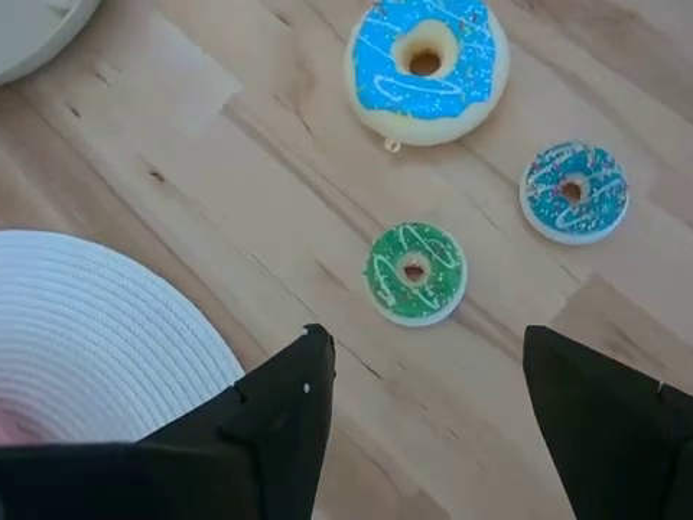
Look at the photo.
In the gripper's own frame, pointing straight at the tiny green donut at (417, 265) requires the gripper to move down.
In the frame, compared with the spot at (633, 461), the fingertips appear higher.
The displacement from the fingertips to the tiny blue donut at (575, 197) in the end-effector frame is 8.0cm to the right, 0.8cm up and 12.4cm forward.
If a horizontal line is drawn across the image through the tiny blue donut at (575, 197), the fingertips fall below it.
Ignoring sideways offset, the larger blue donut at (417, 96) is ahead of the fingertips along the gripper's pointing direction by 14.0cm.
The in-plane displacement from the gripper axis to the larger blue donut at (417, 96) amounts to 0.5cm to the right and 5.2cm up.
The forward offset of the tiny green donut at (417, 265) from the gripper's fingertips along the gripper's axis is 11.8cm.
